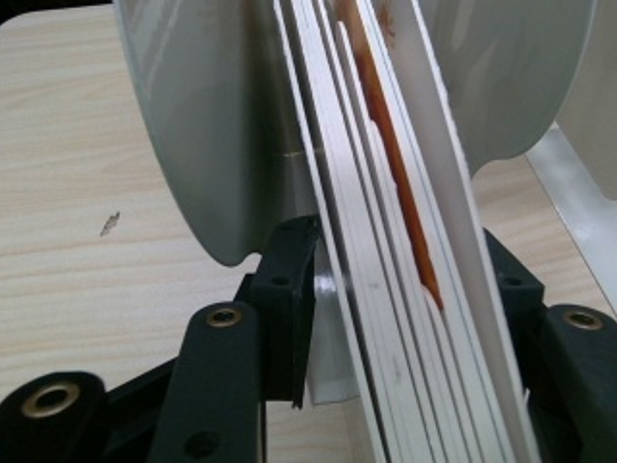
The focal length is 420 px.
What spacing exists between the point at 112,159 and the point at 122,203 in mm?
35

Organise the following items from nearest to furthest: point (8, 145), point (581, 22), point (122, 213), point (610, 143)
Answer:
1. point (581, 22)
2. point (610, 143)
3. point (122, 213)
4. point (8, 145)

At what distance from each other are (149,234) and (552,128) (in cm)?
24.0

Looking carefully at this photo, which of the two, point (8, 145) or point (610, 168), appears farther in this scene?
point (8, 145)

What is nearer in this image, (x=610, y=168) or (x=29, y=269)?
(x=610, y=168)

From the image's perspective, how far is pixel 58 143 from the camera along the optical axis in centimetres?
26.6

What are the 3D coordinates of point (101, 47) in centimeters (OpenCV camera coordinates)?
(-15.1, -13.5, 31.7)

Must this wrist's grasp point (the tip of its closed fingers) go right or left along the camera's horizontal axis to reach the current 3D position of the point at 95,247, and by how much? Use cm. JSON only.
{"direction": "left", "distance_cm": 12.7}

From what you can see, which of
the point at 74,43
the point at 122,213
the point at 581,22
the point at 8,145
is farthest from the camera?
the point at 74,43

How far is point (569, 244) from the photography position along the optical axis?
0.201 meters

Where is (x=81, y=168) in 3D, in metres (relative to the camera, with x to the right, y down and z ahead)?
(-0.131, -0.036, 0.254)

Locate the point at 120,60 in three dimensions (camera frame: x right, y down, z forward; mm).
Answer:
(-133, -121, 307)

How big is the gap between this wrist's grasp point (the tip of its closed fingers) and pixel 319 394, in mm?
87

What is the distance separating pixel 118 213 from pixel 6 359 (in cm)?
8.3

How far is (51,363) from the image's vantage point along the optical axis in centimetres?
19.2

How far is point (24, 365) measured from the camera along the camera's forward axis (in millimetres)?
193

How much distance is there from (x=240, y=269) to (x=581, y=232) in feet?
0.572

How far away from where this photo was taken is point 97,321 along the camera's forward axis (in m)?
0.201

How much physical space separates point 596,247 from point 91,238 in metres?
0.258

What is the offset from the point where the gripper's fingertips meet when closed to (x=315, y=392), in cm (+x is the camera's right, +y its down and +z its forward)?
(-1.6, 6.0, 6.2)

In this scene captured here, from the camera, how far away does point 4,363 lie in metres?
0.194

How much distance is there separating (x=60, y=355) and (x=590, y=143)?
269 mm

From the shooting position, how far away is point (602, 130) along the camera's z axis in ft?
0.613

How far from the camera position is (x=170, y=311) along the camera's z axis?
20.0cm

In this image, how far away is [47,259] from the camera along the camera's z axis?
0.729 ft

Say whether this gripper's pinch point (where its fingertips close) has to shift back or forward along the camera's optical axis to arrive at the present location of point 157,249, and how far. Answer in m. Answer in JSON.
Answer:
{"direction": "forward", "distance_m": 0.107}
